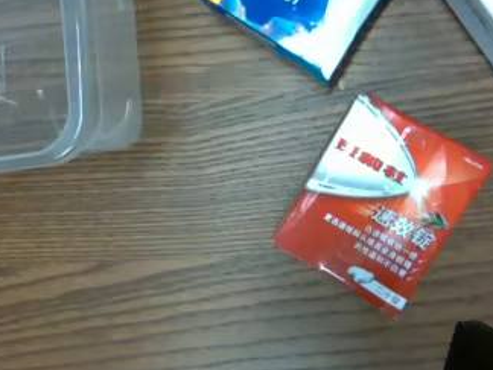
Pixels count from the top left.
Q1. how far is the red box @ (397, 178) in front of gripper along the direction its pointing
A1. 13.9 centimetres

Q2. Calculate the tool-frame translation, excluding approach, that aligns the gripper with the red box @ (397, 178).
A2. right: 9.0 centimetres, then down: 3.1 centimetres

